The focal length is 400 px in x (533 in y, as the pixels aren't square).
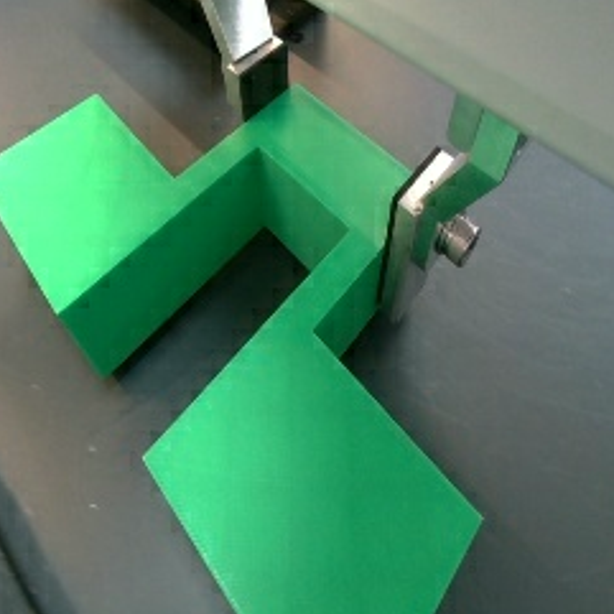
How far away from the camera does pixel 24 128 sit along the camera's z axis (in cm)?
18.9

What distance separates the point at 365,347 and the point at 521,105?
0.088m

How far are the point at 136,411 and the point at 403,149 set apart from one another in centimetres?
14.0

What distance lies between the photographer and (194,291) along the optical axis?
0.490 feet

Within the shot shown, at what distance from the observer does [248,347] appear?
115mm

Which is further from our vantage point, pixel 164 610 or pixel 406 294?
pixel 406 294

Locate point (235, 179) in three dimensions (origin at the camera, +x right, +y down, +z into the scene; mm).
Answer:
(-27, -37, 152)

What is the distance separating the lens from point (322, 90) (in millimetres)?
201

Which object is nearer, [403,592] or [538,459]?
[403,592]

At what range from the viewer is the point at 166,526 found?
0.117 m

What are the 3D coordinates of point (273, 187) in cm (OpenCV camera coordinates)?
(-1.3, -3.6, 15.8)

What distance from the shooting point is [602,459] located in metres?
0.125

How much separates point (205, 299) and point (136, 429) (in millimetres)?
42

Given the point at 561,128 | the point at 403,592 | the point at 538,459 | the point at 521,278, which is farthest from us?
the point at 521,278

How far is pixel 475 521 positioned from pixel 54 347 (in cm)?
14.1

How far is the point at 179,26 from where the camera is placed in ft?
0.738

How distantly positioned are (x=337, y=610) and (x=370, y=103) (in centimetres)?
17.0

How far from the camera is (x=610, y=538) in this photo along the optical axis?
11.6 centimetres

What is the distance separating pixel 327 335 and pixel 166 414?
57mm

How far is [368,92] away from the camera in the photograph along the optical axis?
0.201 meters

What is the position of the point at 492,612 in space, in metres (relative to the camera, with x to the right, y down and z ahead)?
(0.051, 0.063, 0.108)

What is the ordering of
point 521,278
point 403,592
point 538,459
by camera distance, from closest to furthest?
point 403,592
point 538,459
point 521,278
